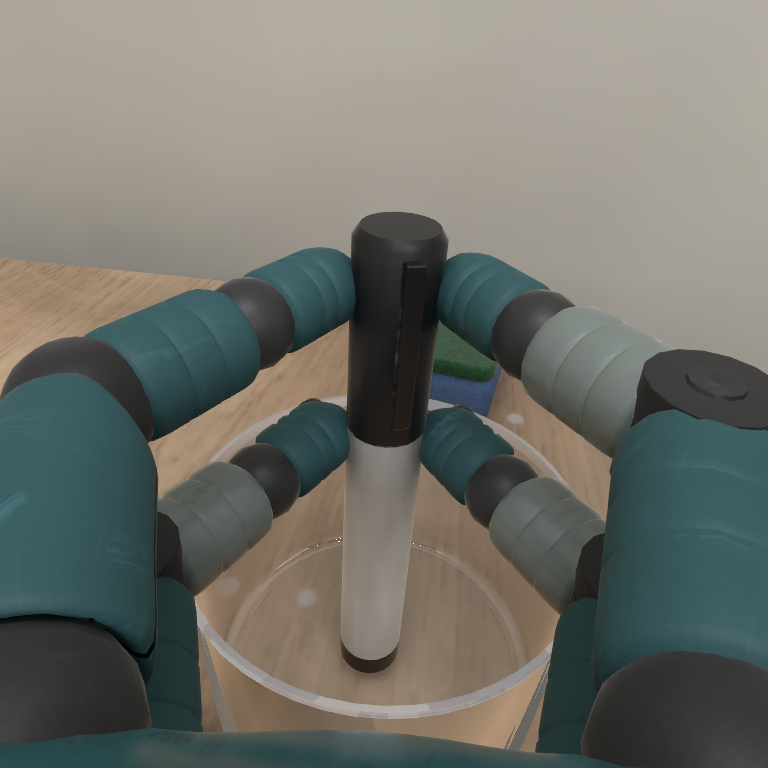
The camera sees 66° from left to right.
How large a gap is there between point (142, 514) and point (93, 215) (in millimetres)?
524

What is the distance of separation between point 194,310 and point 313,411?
48mm

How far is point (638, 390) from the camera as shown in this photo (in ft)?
0.255

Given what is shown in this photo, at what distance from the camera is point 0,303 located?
0.367m

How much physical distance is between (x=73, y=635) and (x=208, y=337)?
0.048 metres

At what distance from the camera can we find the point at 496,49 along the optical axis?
0.397 metres

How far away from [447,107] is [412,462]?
1.189 ft

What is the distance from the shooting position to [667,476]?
6.2 centimetres

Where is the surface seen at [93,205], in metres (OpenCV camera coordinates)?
(-0.247, -0.152, 0.502)

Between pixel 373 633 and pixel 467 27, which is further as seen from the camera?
pixel 467 27

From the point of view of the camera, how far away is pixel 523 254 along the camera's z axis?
473mm

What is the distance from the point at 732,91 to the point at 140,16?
1.341 ft

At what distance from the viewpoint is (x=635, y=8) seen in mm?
374

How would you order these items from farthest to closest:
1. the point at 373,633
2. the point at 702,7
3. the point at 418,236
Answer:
the point at 702,7, the point at 373,633, the point at 418,236

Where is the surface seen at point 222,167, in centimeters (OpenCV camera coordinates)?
(-12.8, -17.2, 46.8)

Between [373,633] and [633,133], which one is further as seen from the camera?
[633,133]

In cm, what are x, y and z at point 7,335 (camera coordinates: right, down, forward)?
(-21.4, -2.8, 33.6)

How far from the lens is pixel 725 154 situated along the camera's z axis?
0.413 m

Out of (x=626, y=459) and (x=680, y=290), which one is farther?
(x=680, y=290)

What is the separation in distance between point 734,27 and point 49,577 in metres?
0.474

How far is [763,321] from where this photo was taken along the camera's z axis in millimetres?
476

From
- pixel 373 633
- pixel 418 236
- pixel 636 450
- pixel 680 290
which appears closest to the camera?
pixel 636 450

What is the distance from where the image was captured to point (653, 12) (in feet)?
1.228
